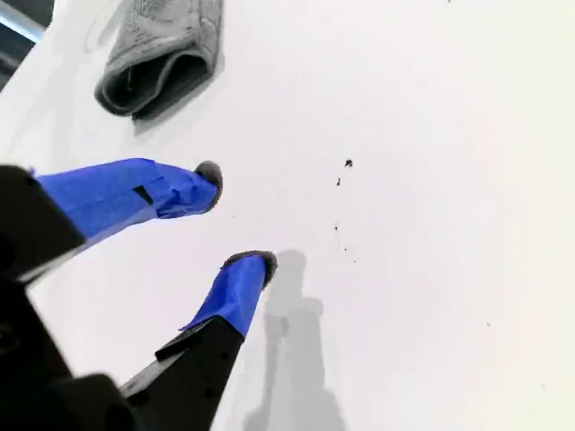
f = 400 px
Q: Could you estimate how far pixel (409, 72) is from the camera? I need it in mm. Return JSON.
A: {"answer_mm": 150}
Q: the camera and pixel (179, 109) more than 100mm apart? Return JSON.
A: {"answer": true}
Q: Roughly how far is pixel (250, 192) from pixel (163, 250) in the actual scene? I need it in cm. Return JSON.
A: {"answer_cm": 5.9}
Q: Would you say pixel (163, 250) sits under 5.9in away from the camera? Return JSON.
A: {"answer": false}
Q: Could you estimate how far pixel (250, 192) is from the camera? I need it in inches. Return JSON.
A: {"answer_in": 7.1}
